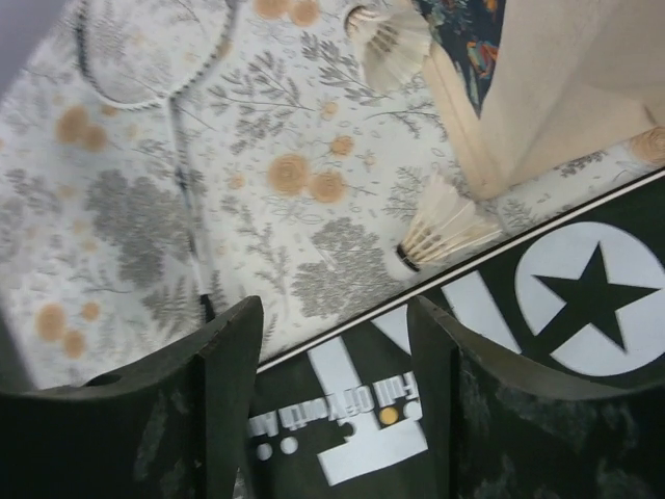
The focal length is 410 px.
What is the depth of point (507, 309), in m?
0.29
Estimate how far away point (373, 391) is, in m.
0.31
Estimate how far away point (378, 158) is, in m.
0.35
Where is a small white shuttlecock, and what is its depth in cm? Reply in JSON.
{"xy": [391, 41], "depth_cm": 32.0}
